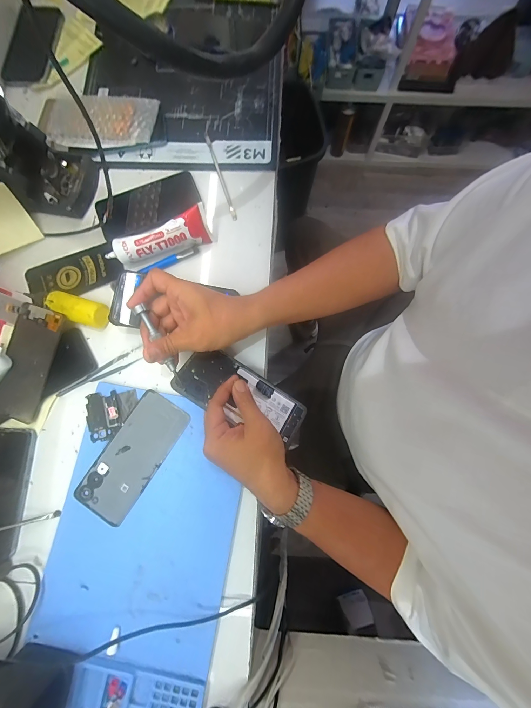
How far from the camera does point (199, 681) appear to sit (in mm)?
310

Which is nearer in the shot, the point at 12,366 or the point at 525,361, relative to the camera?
the point at 525,361

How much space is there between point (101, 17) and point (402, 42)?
1710mm

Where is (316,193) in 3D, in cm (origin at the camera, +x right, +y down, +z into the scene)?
(24.3, -75.7, 129.7)

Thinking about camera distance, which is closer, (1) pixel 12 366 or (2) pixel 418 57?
(1) pixel 12 366

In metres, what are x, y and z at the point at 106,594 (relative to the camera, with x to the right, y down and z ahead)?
(-0.188, 0.284, 0.325)

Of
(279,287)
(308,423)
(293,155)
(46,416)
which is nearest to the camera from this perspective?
(279,287)

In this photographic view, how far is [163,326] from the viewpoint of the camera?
1.121ft

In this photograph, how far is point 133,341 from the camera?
1.291 ft

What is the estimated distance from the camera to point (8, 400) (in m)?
0.372

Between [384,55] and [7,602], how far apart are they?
171.2cm

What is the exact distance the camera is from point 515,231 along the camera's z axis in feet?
0.731

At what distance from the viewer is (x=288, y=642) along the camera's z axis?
39.4cm

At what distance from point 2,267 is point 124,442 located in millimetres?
341

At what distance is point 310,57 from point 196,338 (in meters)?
1.221

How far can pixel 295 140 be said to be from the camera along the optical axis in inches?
36.37

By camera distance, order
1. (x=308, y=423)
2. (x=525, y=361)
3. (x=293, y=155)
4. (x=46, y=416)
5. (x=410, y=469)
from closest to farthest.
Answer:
(x=525, y=361) → (x=410, y=469) → (x=46, y=416) → (x=308, y=423) → (x=293, y=155)

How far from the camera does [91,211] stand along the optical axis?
433 millimetres

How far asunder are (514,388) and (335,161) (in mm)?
1491

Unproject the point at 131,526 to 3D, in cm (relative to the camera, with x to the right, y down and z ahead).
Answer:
(-16.7, 21.5, 34.2)

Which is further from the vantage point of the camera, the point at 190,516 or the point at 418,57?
the point at 418,57

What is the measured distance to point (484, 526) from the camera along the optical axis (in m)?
0.192

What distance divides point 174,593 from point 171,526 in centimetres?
7.3
